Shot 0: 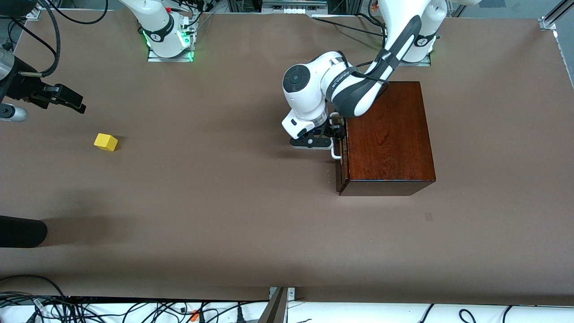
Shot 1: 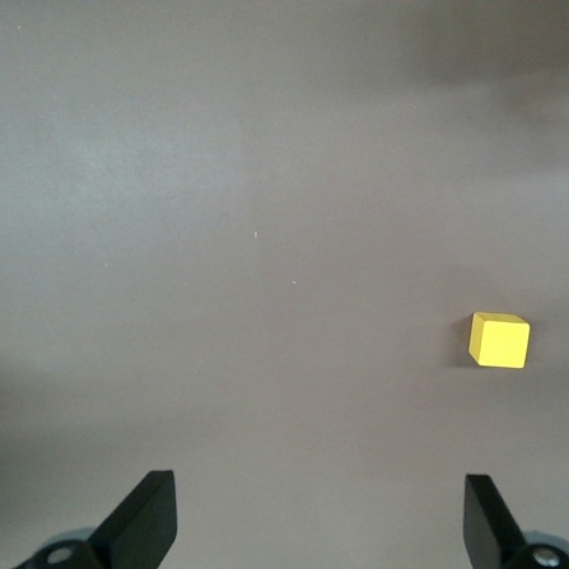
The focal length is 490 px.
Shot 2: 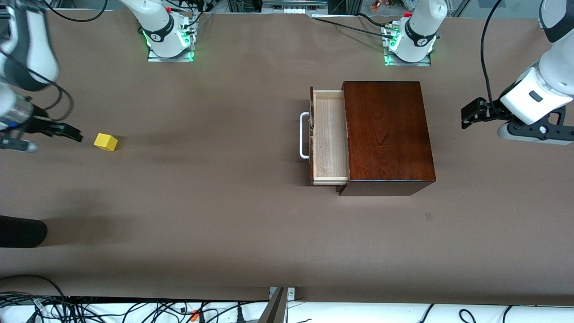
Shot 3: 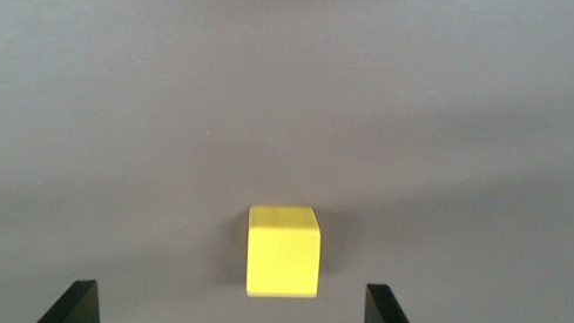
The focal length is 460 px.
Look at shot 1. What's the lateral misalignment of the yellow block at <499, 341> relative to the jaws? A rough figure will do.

Should be 16 cm to the right.

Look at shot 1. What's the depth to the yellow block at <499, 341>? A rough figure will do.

It's roughly 52 cm from the lens.

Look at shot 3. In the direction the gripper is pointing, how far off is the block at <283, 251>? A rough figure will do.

Estimated 14 cm.

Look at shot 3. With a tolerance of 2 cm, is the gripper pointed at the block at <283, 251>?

No.

